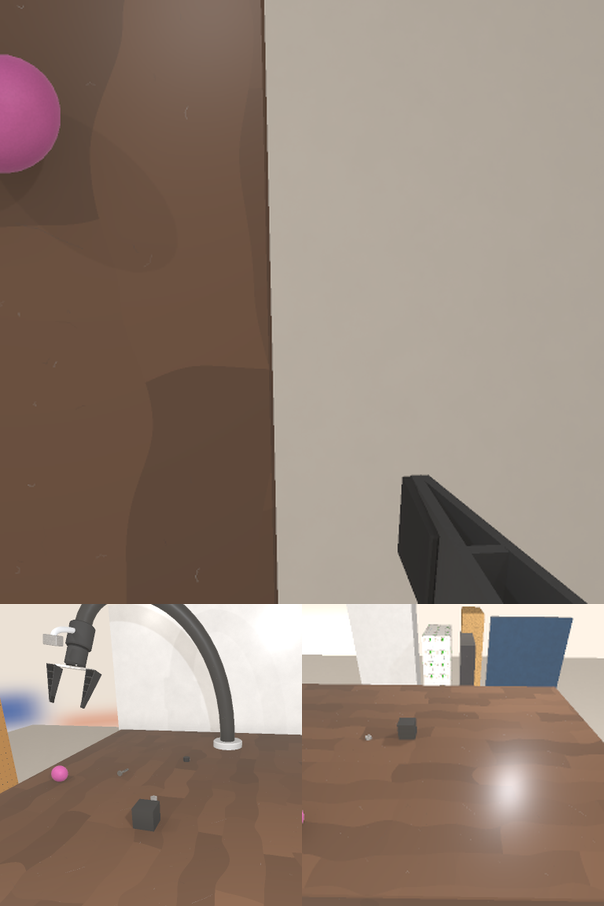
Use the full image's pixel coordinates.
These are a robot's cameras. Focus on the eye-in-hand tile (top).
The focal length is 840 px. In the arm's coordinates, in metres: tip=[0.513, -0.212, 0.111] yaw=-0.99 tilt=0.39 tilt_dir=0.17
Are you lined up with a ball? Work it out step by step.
Ball: pixel (1, 113)
Spot straight below the gripper: (87, 406)
Gap right in the picture ~ -0.025 m
Gap up in the picture ~ 0.100 m
Picture right, in the arm's axes = (cos(yaw), sin(yaw)) = (cos(-0.99), sin(-0.99)) = (0.549, -0.836)
Picture up, in the arm's axes = (-sin(yaw), cos(yaw)) = (0.836, 0.549)
Move = gap right * picture right + gap up * picture up = -0.025 * (0.549, -0.836) + 0.100 * (0.836, 0.549) = (0.070, 0.076) m
New position = tip + move = (0.513, -0.212) + (0.070, 0.076) = (0.583, -0.136) m
Distance to move = sqrt(0.070**2 + 0.076**2) = 0.103 m
Lined up (within 0.02 m)? 0.103 >= 0.02, so no
